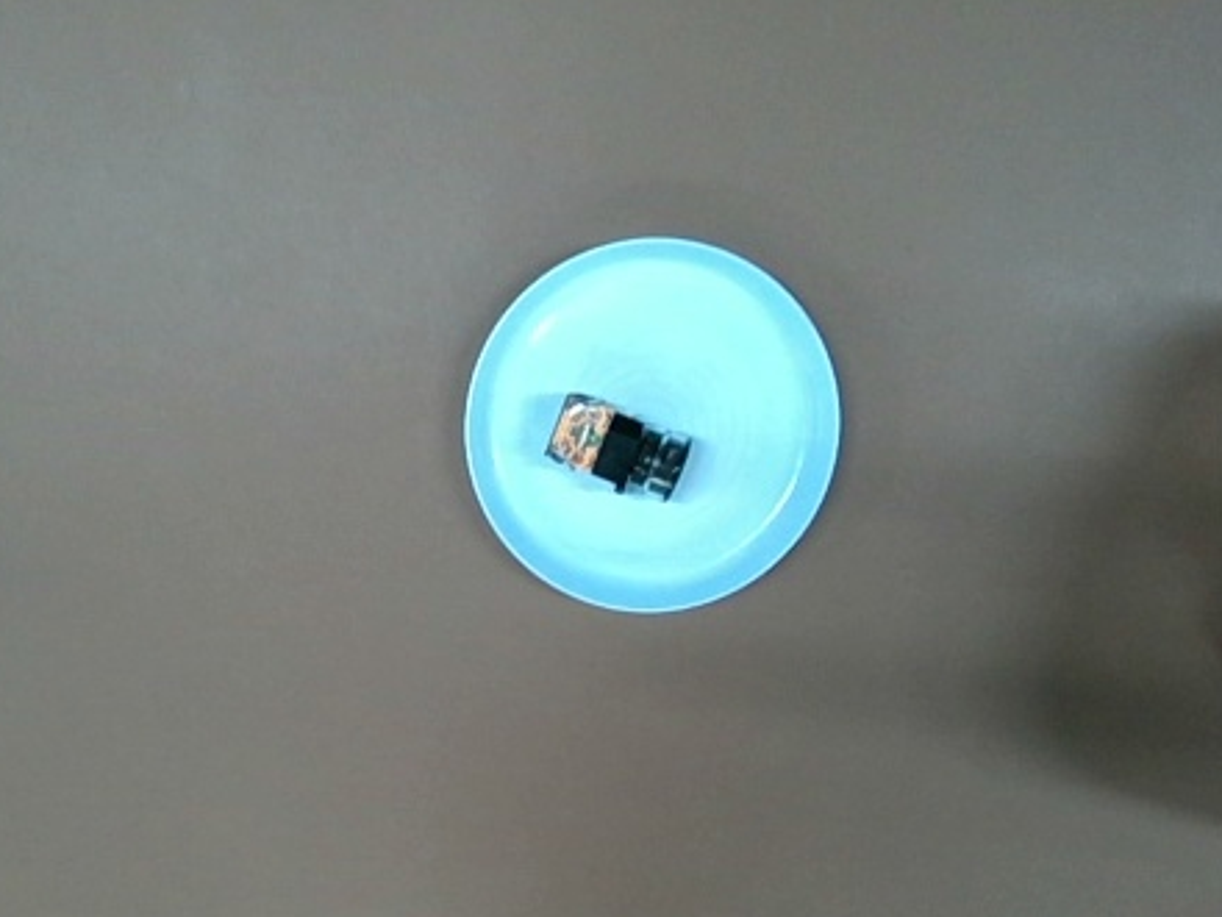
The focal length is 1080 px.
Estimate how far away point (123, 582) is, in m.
0.602
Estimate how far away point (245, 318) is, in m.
0.562
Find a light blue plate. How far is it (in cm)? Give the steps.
Position in the image: (670, 329)
Endpoints: (465, 425), (840, 425)
Span in the image = 840 - 465 = 375 px
Actual span ≈ 18.7 cm
Distance = focal length × actual span / span in the image = 1080 × 18.7 / 375 = 53.9 cm
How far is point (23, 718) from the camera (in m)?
0.627
